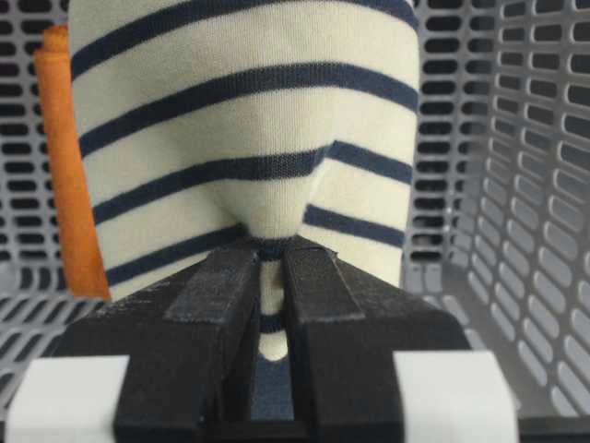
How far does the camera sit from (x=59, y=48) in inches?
16.86

